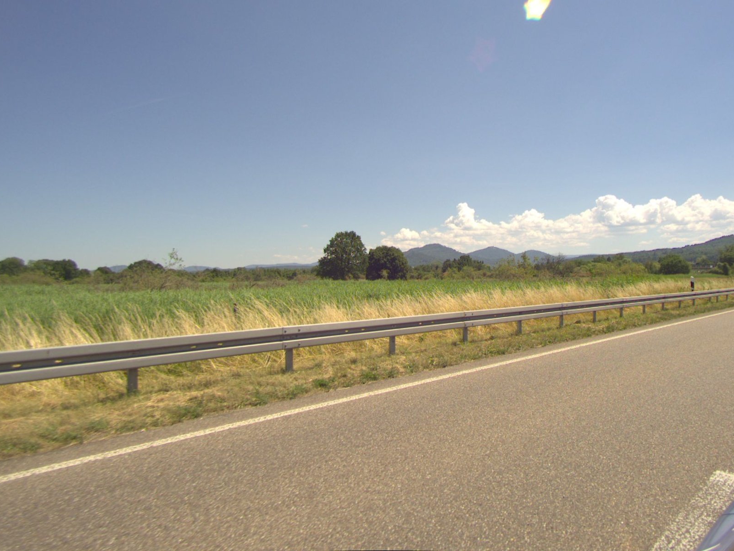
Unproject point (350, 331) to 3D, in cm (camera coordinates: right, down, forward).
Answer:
(-25, 83, 708)

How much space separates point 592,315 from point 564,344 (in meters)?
5.05

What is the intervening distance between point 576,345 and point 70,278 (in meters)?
44.5

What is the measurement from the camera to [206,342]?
573 cm

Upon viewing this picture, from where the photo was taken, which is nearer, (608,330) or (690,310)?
(608,330)

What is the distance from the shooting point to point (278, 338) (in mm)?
6293

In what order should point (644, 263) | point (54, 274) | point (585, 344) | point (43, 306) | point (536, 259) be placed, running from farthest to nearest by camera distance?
point (644, 263) > point (536, 259) > point (54, 274) > point (43, 306) > point (585, 344)

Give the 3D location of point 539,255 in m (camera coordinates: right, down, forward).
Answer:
(26.67, -3.03, 69.27)

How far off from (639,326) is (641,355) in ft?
15.5

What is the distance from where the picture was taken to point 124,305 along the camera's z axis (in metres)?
22.1

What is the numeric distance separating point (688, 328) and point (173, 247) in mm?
37050

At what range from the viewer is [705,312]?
16205 mm

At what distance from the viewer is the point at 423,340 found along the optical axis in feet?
28.8

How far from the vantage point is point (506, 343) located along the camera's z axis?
29.7 ft

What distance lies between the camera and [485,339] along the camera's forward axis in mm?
9354

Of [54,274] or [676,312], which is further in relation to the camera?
[54,274]

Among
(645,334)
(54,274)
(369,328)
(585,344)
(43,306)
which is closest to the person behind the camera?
(369,328)

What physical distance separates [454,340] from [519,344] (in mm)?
1341

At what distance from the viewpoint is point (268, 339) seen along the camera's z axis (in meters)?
6.26

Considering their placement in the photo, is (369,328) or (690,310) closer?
(369,328)

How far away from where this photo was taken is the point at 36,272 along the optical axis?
110 feet

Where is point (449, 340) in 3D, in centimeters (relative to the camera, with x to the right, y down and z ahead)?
(164, 124, 895)

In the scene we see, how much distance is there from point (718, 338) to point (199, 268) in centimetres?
6254
